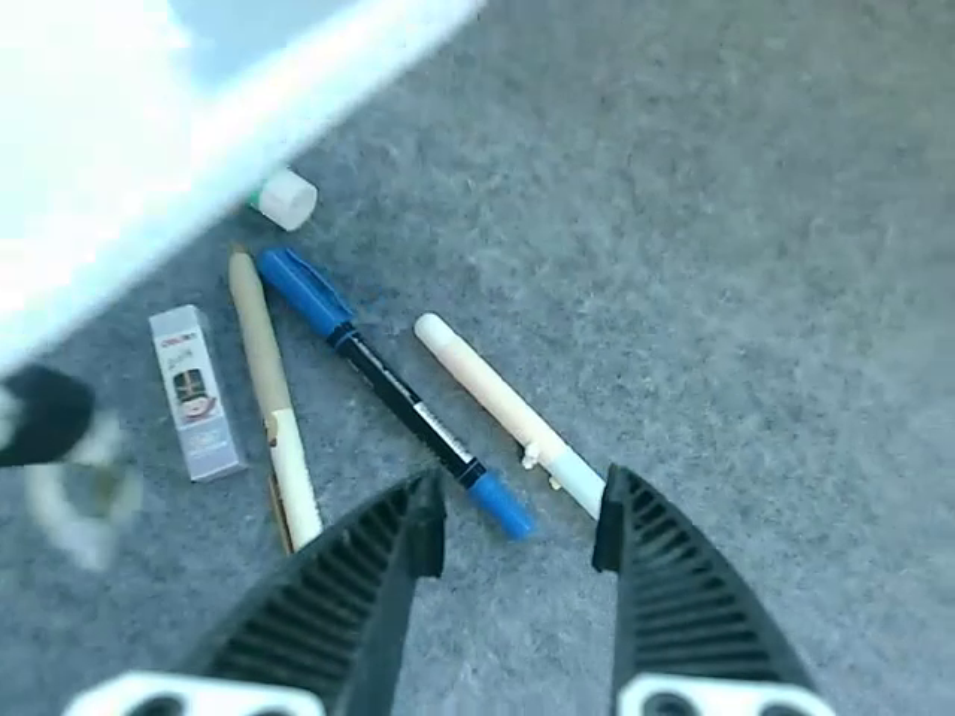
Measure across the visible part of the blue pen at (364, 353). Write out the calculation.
Real size ≈ 14.2 cm
Opposite edges: (267, 251), (532, 529)
Size in the image = √((532 − 267)² + (529 − 251)²) = 384 px
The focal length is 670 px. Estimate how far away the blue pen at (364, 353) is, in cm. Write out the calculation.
Depth = focal length × real size / size in the image = 670 × 14.2 / 384 = 24.8 cm
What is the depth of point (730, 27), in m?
0.316
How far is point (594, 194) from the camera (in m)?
0.283
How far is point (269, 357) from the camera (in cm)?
24.4
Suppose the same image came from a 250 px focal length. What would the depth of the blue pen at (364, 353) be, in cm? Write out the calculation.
Depth = focal length × real size / size in the image = 250 × 14.2 / 384 = 9.2 cm
